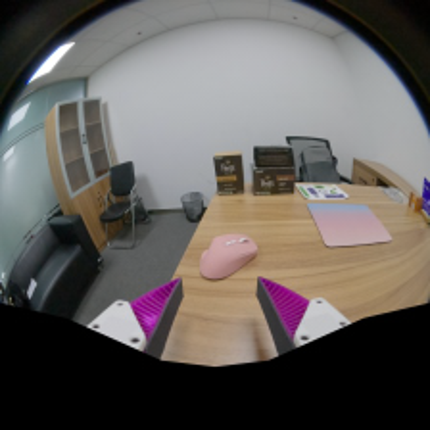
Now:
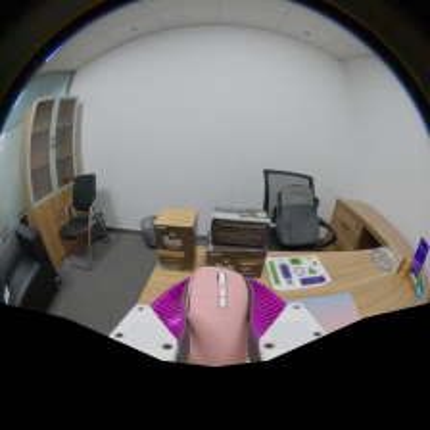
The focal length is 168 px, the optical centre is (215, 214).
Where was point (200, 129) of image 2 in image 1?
[224, 110]
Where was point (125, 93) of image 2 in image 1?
[148, 88]
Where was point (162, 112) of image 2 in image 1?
[187, 99]
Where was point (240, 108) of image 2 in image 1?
[256, 88]
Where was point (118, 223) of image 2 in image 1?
[157, 205]
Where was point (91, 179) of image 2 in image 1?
[128, 166]
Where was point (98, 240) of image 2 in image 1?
[139, 223]
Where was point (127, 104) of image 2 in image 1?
[153, 97]
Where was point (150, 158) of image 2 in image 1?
[183, 140]
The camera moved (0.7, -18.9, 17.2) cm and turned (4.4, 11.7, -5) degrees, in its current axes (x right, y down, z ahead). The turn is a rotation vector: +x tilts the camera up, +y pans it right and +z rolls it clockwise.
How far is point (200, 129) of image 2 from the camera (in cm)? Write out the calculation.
Match in image 1: (224, 110)
Lens distortion: too large to triangulate
Depth ≈ 149.2 cm
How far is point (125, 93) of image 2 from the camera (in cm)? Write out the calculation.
Match in image 1: (148, 88)
Lens distortion: too large to triangulate
Depth ≈ 131.0 cm
